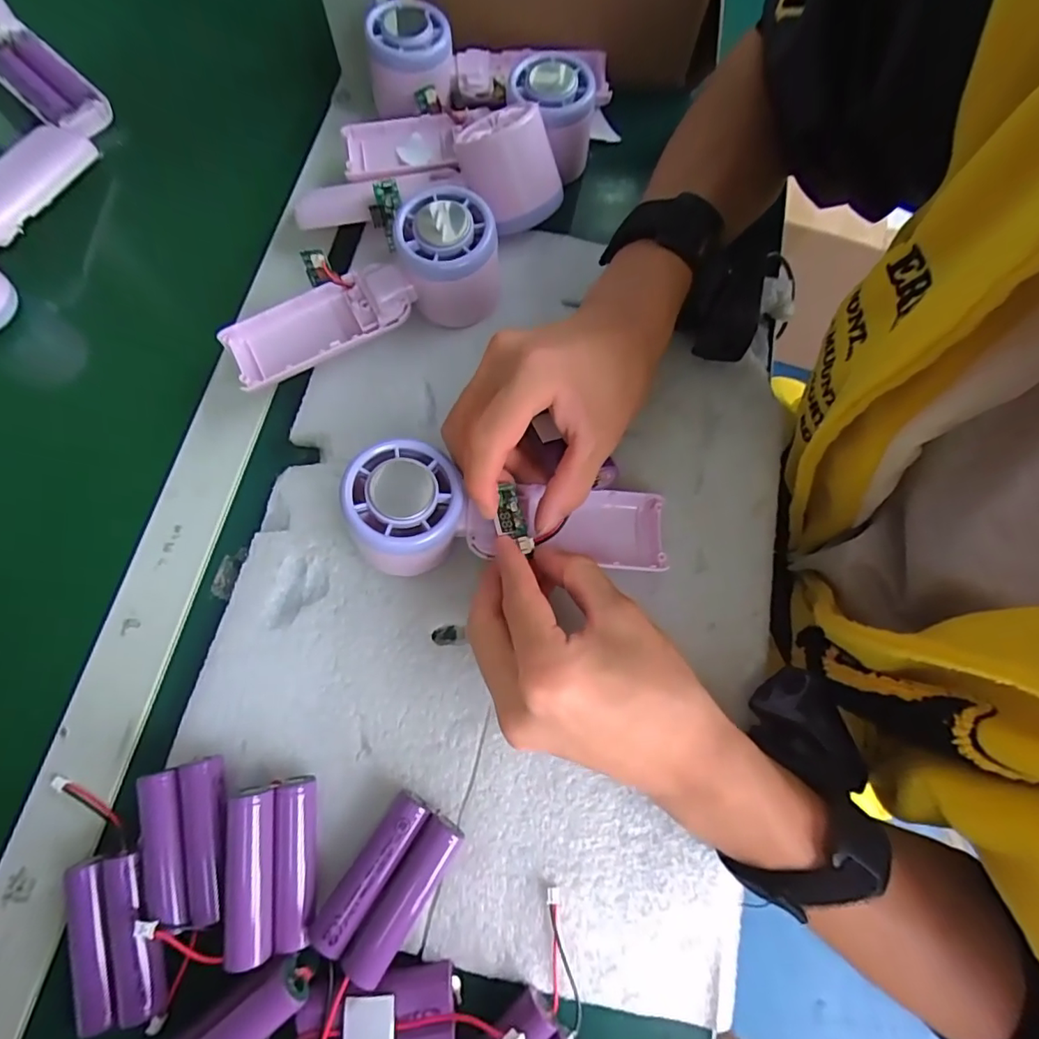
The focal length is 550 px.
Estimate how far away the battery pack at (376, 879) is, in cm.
24.1
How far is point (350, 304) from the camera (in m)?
0.293
